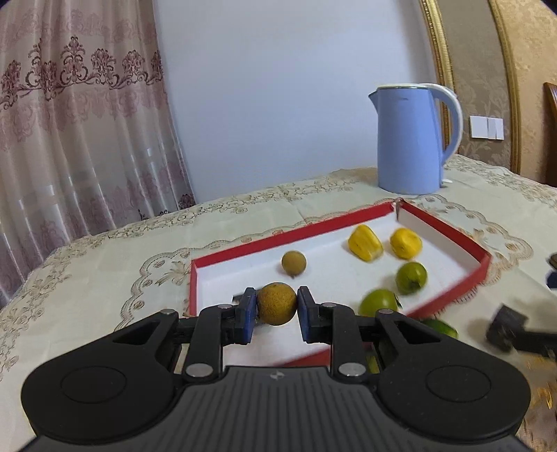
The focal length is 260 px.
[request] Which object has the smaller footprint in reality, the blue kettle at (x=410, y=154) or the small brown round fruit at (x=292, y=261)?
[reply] the small brown round fruit
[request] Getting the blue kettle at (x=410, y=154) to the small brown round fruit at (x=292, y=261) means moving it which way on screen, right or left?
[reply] left
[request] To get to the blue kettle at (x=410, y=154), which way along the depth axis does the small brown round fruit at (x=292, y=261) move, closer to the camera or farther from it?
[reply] farther
